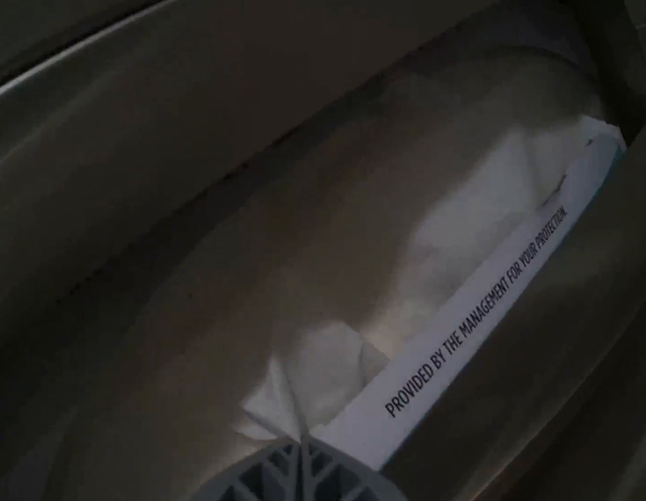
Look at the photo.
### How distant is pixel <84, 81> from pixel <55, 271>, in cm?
about 3.3 centimetres

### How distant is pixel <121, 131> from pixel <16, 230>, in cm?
about 2.5 centimetres

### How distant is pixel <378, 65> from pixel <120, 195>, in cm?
about 6.9 centimetres

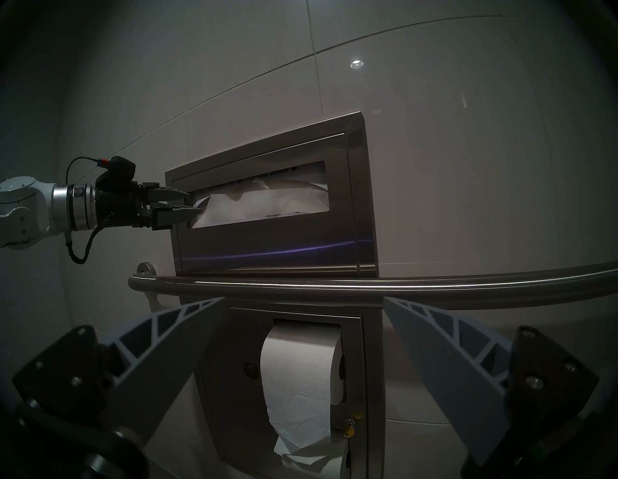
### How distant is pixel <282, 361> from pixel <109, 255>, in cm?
about 68.8 centimetres

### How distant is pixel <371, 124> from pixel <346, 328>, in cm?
about 29.9 centimetres

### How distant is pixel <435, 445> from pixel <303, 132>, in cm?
about 54.9 centimetres

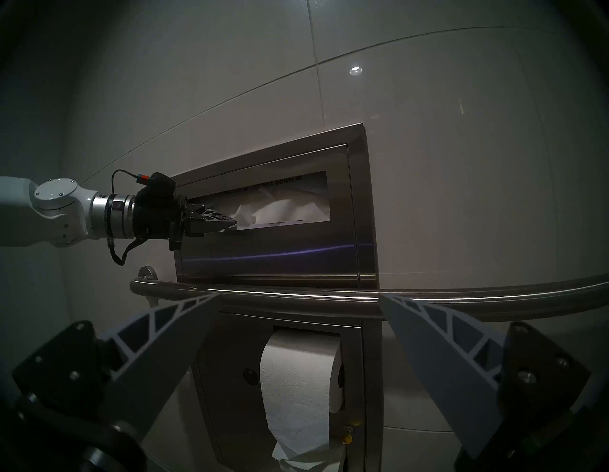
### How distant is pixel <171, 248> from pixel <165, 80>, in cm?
about 46.8 centimetres

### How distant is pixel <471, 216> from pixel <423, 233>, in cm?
about 6.4 centimetres

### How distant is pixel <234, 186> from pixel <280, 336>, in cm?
about 28.0 centimetres

